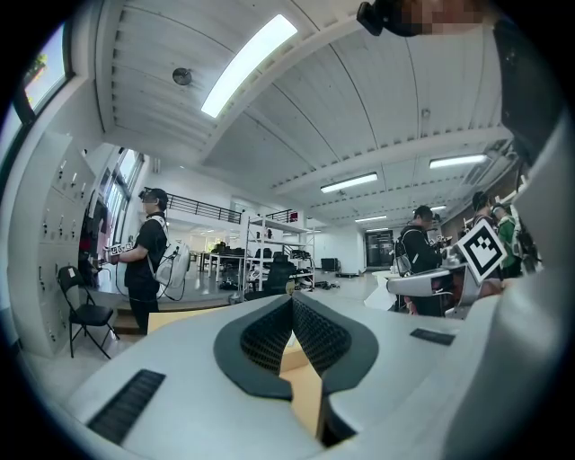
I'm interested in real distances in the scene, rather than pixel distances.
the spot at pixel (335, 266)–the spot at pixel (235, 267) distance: 4.02 m
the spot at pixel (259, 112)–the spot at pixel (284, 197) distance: 2.54 m
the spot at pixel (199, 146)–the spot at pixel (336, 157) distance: 2.44 m
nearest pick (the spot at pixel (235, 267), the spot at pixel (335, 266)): the spot at pixel (235, 267)
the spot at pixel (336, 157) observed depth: 2.25 m
